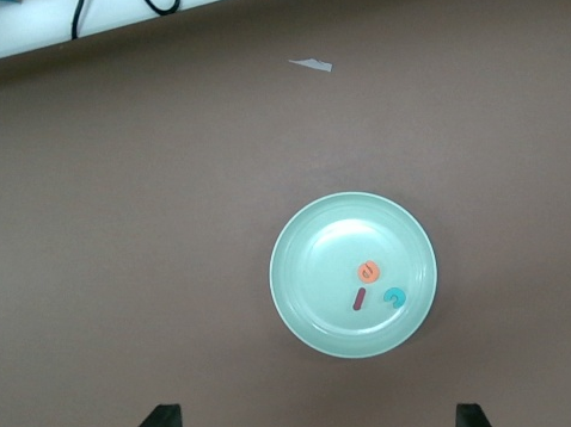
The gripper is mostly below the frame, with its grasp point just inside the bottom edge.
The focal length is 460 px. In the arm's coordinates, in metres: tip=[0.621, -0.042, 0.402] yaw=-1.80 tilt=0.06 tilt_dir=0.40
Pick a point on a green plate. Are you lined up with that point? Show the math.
Green plate: pixel (352, 264)
Going straight down, the gripper lands at: (353, 275)
Offset right in the picture ≈ 0.000 m
Offset up in the picture ≈ 0.014 m
Picture right, in the arm's axes = (cos(yaw), sin(yaw)) = (cos(-1.80), sin(-1.80)) = (-0.227, -0.974)
Picture up, in the arm's axes = (-sin(yaw), cos(yaw)) = (0.974, -0.227)
Move = offset right · picture right + offset up · picture up = 0.000 · (-0.227, -0.974) + 0.014 · (0.974, -0.227) = (0.014, -0.003) m
Target = tip + move = (0.621, -0.042) + (0.014, -0.003) = (0.635, -0.045) m
Distance to move = √(0.014² + (-0.003)²) = 0.014 m
Lined up (within 0.02 m)? 0.014 < 0.02, so yes
